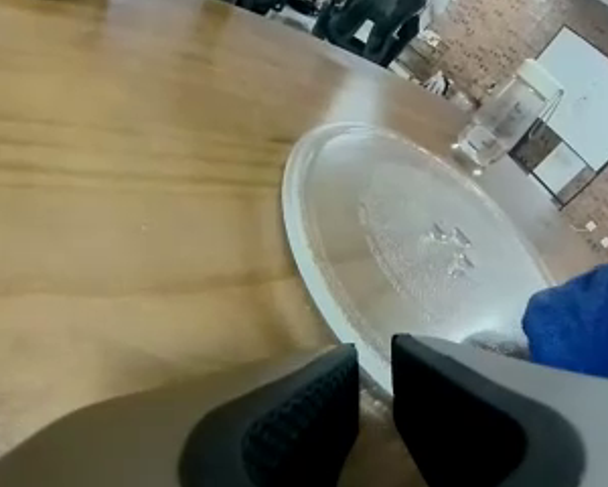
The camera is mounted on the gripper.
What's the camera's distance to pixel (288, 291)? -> 0.130 m.
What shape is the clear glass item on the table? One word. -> Round
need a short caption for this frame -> Gripper at the edge of a glass plate
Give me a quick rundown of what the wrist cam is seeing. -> A clear, round glass plate sits on a wooden table, with the dark gripper fingers at its near edge. Something blue is on the right side, and a clear container with a pale lid stands behind the plate. The background is cluttered, with black items and a speckled brown surface.
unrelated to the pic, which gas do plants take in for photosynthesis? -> Carbon dioxide
